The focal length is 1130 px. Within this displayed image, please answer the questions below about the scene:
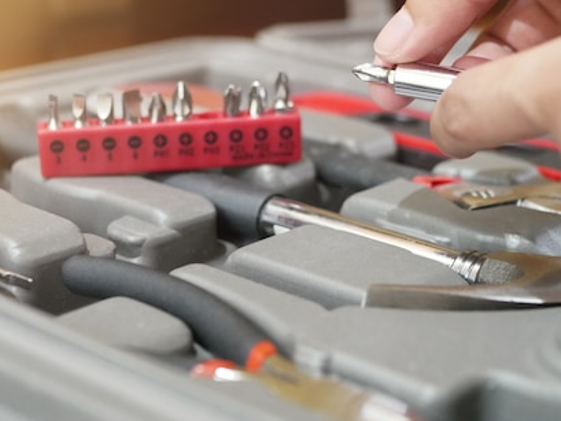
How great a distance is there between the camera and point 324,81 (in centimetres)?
81

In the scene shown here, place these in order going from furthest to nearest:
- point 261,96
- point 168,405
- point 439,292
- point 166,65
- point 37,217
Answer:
point 166,65
point 261,96
point 37,217
point 439,292
point 168,405

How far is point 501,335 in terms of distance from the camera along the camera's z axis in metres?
0.40

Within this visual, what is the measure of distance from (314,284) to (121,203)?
0.14 meters

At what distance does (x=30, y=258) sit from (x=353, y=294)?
142 millimetres

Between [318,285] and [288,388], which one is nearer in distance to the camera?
[288,388]

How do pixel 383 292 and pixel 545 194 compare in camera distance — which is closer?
pixel 383 292

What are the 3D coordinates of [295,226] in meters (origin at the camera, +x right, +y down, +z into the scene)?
(0.01, 0.01, 0.54)

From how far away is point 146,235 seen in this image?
20.7 inches

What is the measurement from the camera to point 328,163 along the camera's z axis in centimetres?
63

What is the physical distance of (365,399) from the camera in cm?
36

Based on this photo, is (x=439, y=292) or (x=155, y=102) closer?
(x=439, y=292)

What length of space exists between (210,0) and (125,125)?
622mm

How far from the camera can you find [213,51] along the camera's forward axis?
839 mm

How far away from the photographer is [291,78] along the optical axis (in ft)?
2.67

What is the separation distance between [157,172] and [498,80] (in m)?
0.24

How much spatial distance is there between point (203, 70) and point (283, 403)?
496 mm

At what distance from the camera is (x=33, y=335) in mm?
389

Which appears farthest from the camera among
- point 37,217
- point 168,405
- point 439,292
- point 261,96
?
point 261,96

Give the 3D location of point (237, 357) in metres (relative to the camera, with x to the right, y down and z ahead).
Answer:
(-0.02, 0.05, 0.41)

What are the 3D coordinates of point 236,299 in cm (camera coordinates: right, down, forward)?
(-2, 3, 44)

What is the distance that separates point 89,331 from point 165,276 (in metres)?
0.05

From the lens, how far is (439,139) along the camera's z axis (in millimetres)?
469
